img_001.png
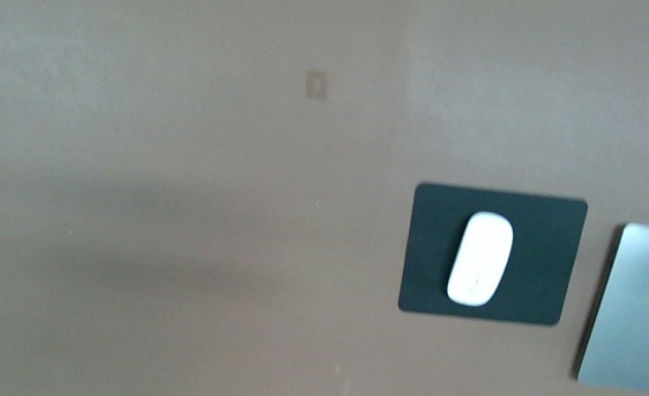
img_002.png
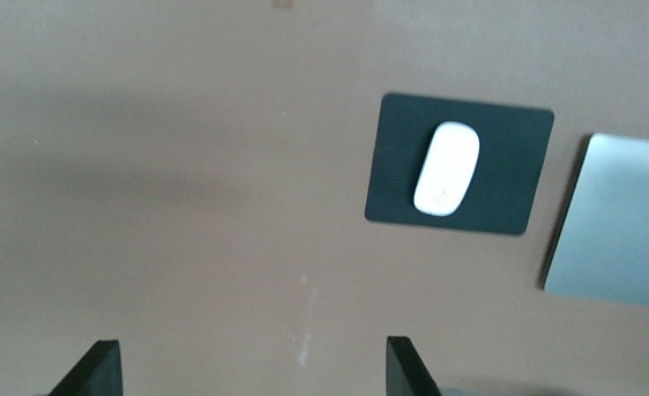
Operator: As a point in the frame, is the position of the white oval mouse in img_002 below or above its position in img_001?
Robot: above
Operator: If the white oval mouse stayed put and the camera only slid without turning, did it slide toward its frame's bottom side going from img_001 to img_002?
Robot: yes
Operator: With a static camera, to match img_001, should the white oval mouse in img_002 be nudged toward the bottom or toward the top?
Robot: toward the bottom
